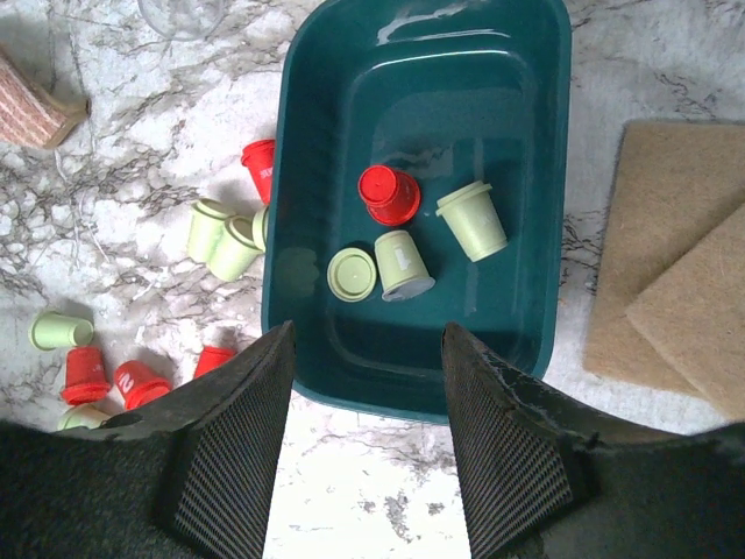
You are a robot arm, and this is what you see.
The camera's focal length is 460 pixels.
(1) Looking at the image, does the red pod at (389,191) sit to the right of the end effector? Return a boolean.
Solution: True
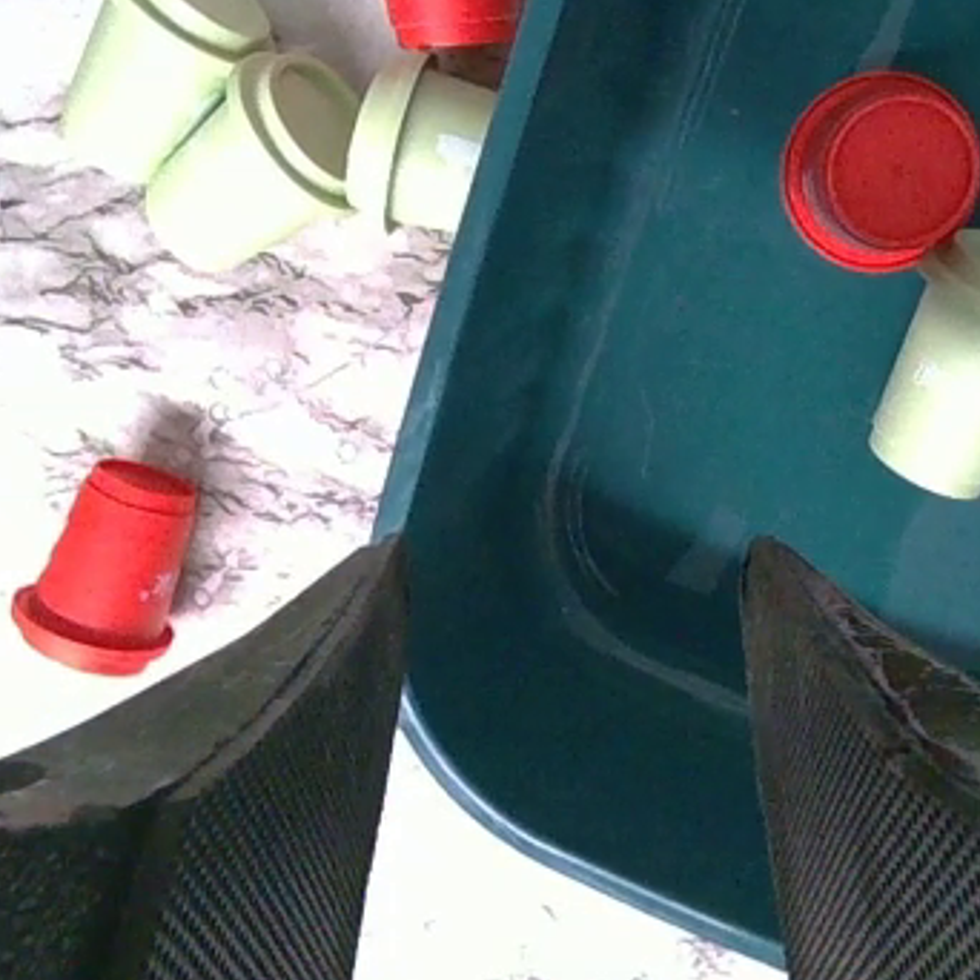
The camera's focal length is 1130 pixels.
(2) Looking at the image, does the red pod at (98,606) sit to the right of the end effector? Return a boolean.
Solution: False
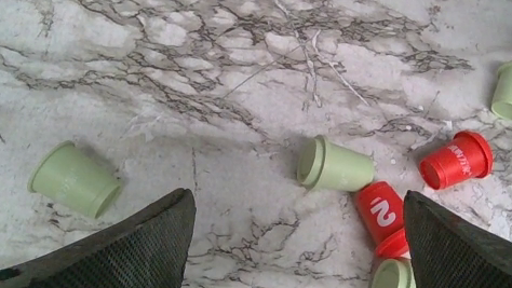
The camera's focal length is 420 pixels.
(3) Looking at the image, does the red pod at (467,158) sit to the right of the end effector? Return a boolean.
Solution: True
